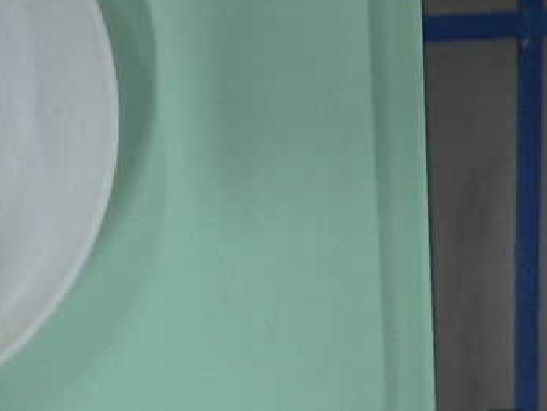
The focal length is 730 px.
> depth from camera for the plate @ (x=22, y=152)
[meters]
0.247 m
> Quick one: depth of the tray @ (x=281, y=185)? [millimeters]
268 mm
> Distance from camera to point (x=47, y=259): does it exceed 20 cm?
yes
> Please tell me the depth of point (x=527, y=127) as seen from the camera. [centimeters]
28.6 cm
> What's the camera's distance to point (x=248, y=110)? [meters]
0.261 m
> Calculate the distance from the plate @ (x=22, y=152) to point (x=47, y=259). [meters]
0.039 m
